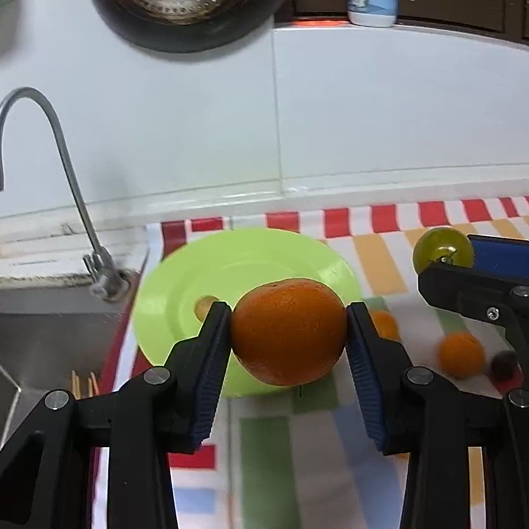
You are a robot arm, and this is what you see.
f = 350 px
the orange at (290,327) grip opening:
1.4 inches.
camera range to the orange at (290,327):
3.9 inches.
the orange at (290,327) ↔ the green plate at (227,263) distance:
11.4 inches.
